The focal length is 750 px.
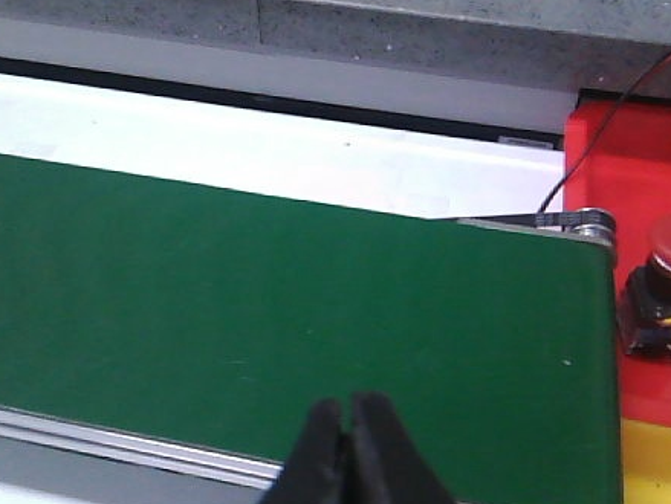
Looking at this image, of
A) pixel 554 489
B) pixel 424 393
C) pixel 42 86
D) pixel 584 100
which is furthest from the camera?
pixel 42 86

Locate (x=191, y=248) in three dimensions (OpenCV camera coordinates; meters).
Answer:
(-0.071, -0.002, 0.370)

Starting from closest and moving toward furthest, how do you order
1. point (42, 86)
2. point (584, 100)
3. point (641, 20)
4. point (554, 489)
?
point (554, 489), point (641, 20), point (584, 100), point (42, 86)

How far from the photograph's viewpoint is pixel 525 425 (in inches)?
11.90

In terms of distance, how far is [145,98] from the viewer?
580 mm

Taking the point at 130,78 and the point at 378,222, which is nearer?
the point at 378,222

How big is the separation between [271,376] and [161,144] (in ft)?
0.903

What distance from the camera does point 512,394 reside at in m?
0.312

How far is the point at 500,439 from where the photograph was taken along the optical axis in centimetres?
29.8

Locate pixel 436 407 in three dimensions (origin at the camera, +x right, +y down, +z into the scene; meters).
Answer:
(0.041, 0.064, 0.308)

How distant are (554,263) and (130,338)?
0.200 meters

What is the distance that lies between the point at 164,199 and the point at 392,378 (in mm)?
159

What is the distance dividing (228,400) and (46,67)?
0.399 meters

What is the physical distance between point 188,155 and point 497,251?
0.838 ft

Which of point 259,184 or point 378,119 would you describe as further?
point 378,119

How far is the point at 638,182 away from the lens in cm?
50.6

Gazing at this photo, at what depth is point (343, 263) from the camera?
0.363 metres

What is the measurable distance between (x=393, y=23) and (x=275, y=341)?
0.822 ft

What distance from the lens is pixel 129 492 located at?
35.6 centimetres

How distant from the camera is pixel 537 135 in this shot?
1.773ft

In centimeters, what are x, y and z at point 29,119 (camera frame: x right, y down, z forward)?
(-22.5, -9.7, 56.0)

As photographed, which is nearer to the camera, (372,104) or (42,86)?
(372,104)

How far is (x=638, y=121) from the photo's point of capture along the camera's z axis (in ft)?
1.656
